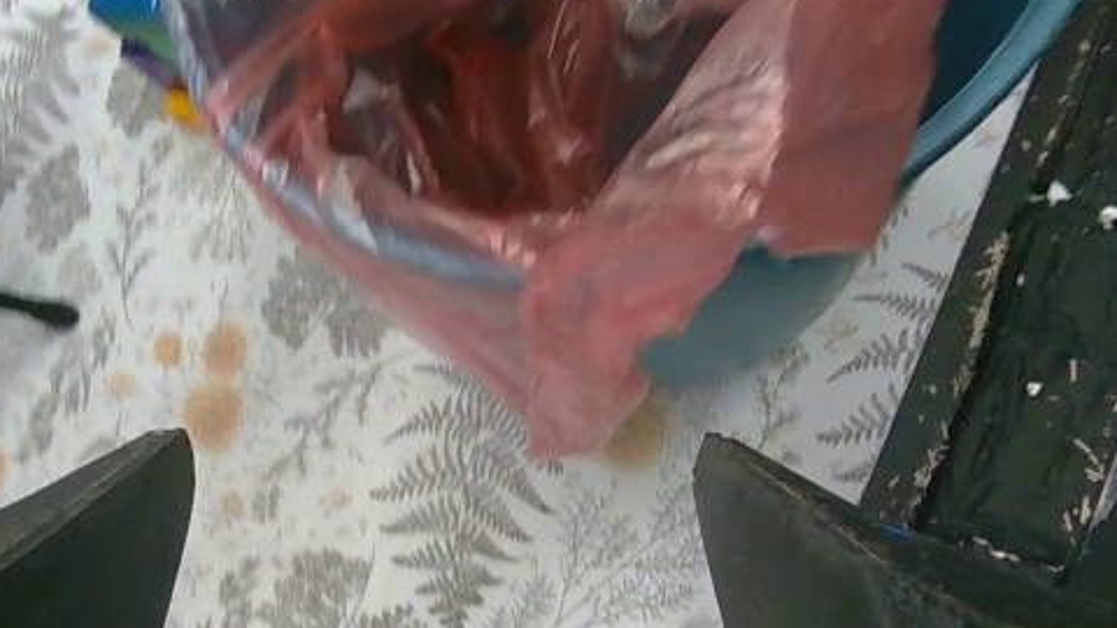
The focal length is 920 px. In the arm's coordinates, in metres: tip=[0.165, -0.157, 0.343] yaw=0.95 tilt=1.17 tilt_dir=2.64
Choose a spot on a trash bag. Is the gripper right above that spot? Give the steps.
Trash bag: pixel (587, 36)
Going straight down, the gripper lands at: (625, 555)
Error right in the picture ≈ 0.014 m (as if seen from straight overhead; perspective puts the point's pixel left of the landing spot)
Error up in the picture ≈ 0.151 m
Picture right, in the arm's axes = (cos(yaw), sin(yaw)) = (cos(0.95), sin(0.95)) = (0.582, 0.813)
Picture up, in the arm's axes = (-sin(yaw), cos(yaw)) = (-0.813, 0.582)
Move = error right × picture right + error up × picture up = 0.014 × (0.582, 0.813) + 0.151 × (-0.813, 0.582) = (-0.115, 0.099) m
Goal = tip + move = (0.165, -0.157) + (-0.115, 0.099) = (0.050, -0.058) m
Distance to move = √((-0.115)² + 0.099²) = 0.152 m
Lined up (within 0.02 m)? 0.152 ≥ 0.02, so no
